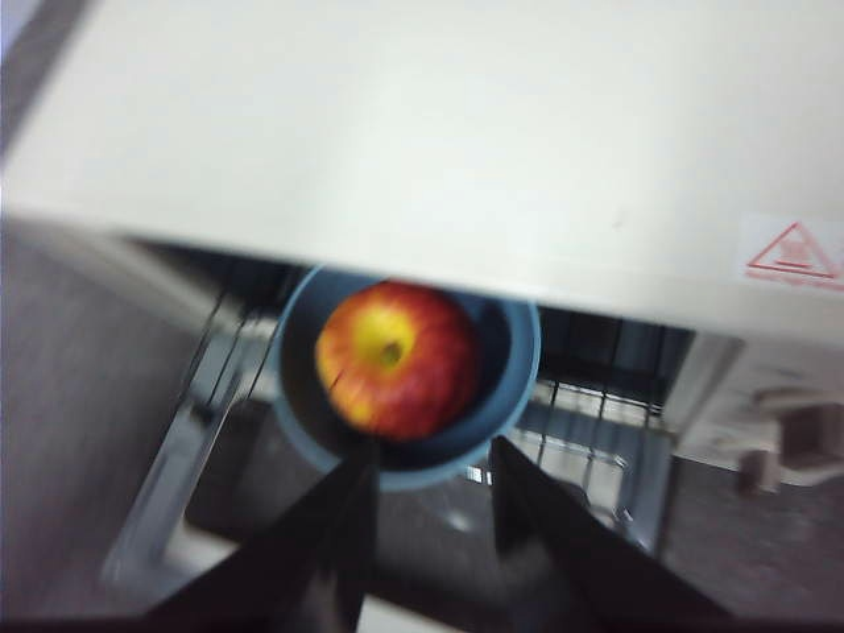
remaining gripper advance to the bowl located at column 521, row 376:
11.4 centimeters.
gripper lateral delta to the apple located at column 393, row 358:
1.7 centimeters left.
end effector lateral offset to the bowl located at column 521, row 376:
3.6 centimeters right.
